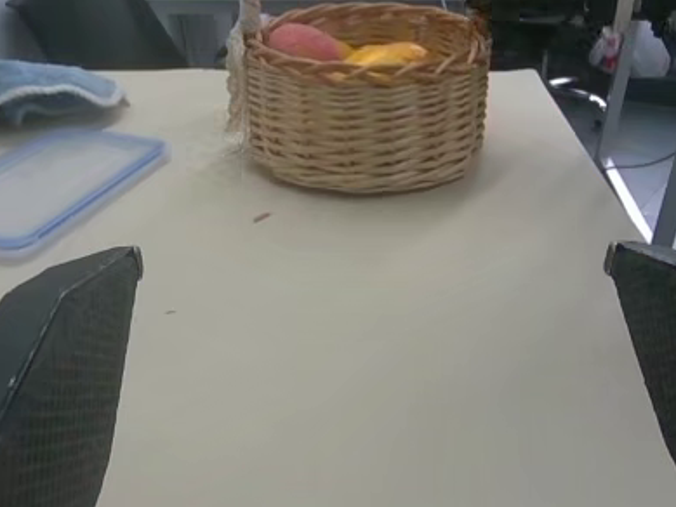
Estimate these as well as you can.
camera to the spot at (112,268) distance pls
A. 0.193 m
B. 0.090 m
B
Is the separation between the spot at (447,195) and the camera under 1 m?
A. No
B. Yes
B
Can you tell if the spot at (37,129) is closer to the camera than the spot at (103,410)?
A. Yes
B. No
B
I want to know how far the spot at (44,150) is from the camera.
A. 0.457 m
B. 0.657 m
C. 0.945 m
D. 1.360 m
B
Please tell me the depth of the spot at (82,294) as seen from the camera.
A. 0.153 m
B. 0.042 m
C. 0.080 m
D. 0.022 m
C
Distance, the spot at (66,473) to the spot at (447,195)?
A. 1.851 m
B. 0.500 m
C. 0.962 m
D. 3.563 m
B
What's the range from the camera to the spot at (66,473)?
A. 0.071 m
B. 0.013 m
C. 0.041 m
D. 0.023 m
A
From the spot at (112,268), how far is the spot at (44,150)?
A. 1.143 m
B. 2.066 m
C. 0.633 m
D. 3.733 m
C
